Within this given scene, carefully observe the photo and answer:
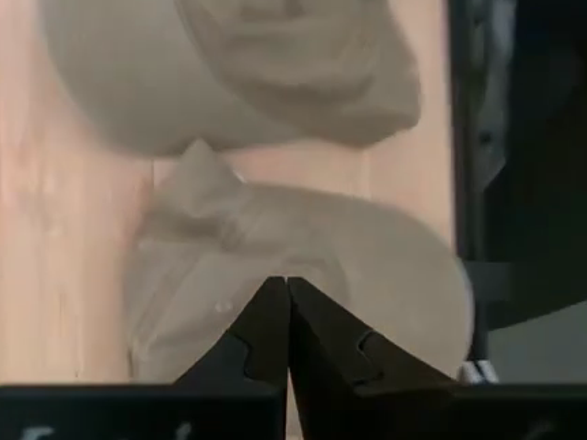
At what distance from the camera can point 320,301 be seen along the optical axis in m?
0.09

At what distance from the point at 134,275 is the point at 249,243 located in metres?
0.08

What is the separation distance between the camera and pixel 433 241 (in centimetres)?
32.1

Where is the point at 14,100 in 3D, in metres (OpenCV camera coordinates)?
(-0.176, -0.076, 0.259)

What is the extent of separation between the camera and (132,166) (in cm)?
27.6

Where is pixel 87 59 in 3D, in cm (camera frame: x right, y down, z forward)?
(-13.2, -10.3, 27.0)

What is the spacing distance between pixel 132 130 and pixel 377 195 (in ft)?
0.56

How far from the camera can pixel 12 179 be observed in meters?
0.26

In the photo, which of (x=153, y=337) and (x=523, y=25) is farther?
(x=523, y=25)

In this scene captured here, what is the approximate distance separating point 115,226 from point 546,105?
33.4 cm

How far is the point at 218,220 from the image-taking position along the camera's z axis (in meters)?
0.28

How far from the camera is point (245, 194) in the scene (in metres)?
0.29

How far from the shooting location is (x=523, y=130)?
1.181 ft

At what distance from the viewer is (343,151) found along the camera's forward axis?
1.009 feet

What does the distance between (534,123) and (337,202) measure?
179 millimetres

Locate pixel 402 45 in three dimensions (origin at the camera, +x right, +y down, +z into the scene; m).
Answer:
(0.075, -0.122, 0.319)

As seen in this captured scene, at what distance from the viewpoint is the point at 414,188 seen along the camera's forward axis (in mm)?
319

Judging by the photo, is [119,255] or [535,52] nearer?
[119,255]

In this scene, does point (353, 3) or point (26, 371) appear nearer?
point (26, 371)

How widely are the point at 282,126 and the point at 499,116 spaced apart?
0.17 meters

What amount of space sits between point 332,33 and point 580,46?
0.643ft
